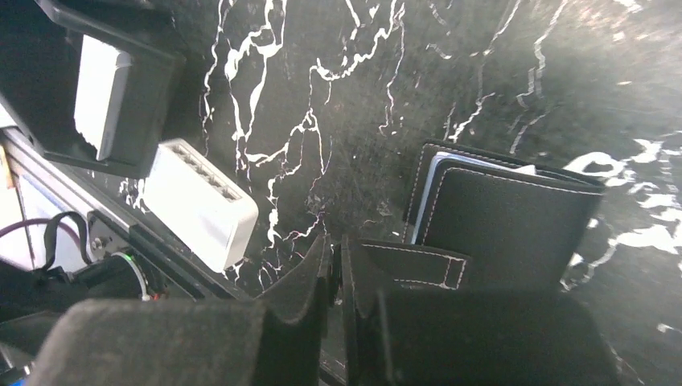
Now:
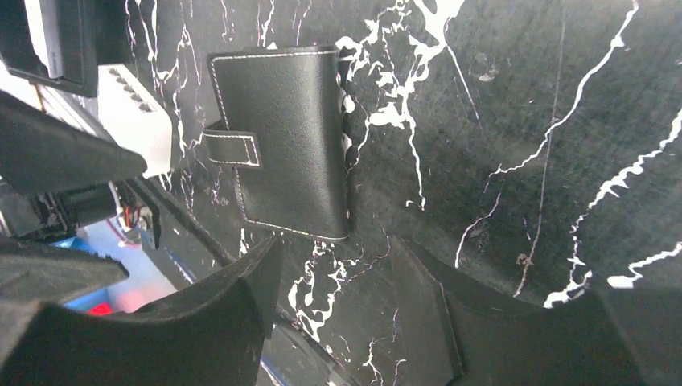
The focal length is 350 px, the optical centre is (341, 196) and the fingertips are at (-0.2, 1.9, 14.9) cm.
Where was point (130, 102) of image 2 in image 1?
[210, 188]
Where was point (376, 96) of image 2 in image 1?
[634, 216]
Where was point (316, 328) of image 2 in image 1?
out of view
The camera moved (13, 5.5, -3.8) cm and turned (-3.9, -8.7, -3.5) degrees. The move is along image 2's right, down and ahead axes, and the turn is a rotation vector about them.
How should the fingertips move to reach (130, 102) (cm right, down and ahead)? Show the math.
Match in image 1: (210, 188)
Lens distortion: small
With the camera's turn undone = (210, 188) rotated by (3.9, 8.7, 3.5) degrees = (269, 159)
Disparity in x = 269 - 130 = 139 px
Pixels from centre = 269 - 341 = -72 px
Depth = (focal length × move right - pixels from centre × move ahead) / disparity = (350 × 13 - (-72) × (-3.8)) / 139 = (4550 - 273.6) / 139 = 4276.4 / 139 = 30.8 cm
Right of the camera ≈ -18.8 cm
Down from the camera ≈ -8.4 cm
Offset = (right, down, depth) - fingertips = (-18.8, -8.4, 30.8) - (-0.2, 1.9, 14.9) = (-18.6, -10.3, 15.9) cm
Between the fingers? no
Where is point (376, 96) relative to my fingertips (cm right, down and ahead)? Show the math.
Match in image 1: (634, 216)
Lens distortion: small
With the camera's turn undone = (634, 216) rotated by (3.9, 8.7, 3.5) degrees = (736, 216)
Disparity in x = 736 - 376 = 360 px
Pixels from centre = 736 - 341 = 395 px
Depth = (focal length × move right - pixels from centre × move ahead) / disparity = (350 × 13 - 395 × (-3.8)) / 360 = (4550 - (-1501)) / 360 = 6051 / 360 = 16.8 cm
Right of the camera = (x - centre x) × depth / focal length = (376 - 341) × 16.8 / 350 = 1.7 cm
Down from the camera = (y - centre y) × depth / focal length = (96 - 196) × 16.8 / 350 = -4.8 cm
Offset = (right, down, depth) - fingertips = (1.7, -4.8, 16.8) - (-0.2, 1.9, 14.9) = (1.9, -6.7, 1.9) cm
Between the fingers? no
